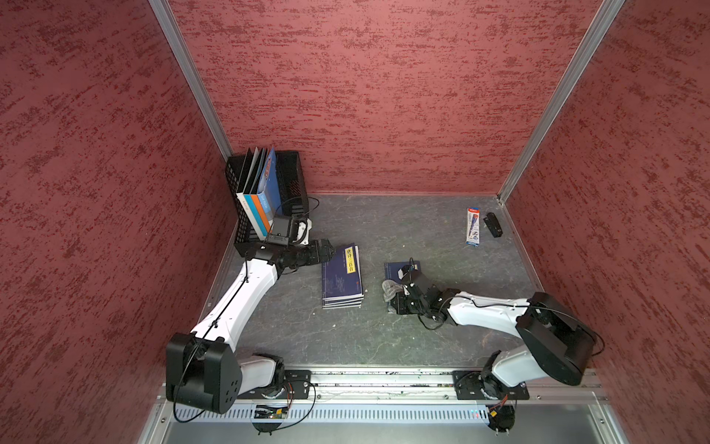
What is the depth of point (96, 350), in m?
0.56
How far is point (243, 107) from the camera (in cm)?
94.1
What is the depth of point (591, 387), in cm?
77.0
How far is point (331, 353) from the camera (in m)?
0.81
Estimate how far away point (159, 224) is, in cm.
73.4
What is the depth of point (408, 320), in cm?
87.8
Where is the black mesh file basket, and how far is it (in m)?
(295, 194), 1.158 m
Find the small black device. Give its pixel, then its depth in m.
(490, 221), 1.097 m
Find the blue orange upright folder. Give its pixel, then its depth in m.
(270, 191), 0.836 m
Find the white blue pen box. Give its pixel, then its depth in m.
(472, 213), 1.155 m
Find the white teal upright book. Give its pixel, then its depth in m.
(244, 194), 0.805 m
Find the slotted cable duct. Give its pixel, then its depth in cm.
(394, 413), 71.8 cm
